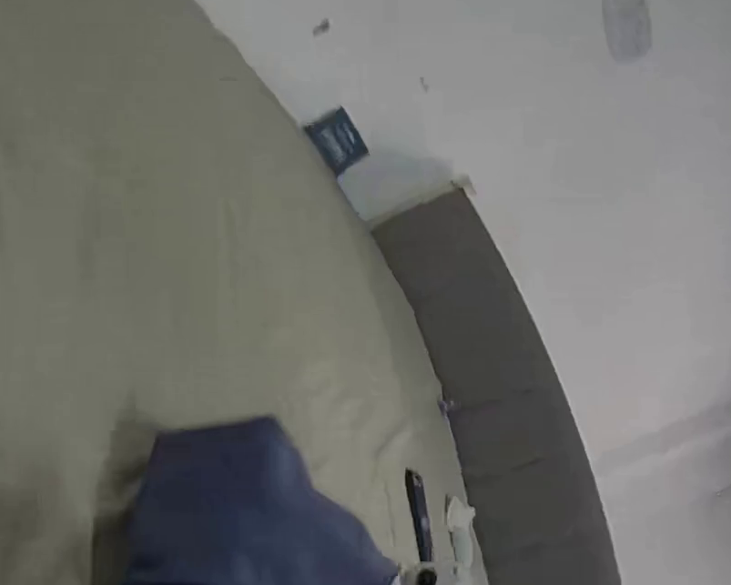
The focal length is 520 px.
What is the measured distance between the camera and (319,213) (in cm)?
87.6

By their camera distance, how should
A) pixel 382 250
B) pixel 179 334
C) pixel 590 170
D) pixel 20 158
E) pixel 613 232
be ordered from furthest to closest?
pixel 613 232 → pixel 590 170 → pixel 382 250 → pixel 179 334 → pixel 20 158

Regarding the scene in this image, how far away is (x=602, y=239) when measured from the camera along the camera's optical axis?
6.582ft

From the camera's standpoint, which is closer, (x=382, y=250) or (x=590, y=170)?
(x=382, y=250)

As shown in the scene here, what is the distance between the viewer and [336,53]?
46.85 inches

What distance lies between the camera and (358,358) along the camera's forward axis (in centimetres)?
67.0

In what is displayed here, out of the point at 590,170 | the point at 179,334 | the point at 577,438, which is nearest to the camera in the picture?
the point at 179,334

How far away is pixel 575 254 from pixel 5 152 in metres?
2.104

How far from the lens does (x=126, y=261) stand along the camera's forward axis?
0.258 m

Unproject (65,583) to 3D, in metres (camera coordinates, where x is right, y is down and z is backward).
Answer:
(-0.099, 0.098, -0.133)

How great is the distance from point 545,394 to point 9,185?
1.108 m

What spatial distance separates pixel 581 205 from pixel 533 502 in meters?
1.191

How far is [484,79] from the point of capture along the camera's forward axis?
1354 millimetres

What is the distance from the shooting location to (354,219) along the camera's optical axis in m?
1.257

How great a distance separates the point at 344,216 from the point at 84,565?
1011 millimetres

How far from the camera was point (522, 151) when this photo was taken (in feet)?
5.186

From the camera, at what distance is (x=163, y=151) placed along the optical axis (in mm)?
370

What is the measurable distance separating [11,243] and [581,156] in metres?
1.758

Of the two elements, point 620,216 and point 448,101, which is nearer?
point 448,101

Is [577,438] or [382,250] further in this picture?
[382,250]

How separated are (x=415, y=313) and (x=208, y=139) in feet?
2.910

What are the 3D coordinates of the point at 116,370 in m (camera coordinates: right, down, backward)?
(-0.111, 0.033, -0.211)

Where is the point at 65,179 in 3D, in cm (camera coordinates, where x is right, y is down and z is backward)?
(-14.7, -6.6, -23.4)
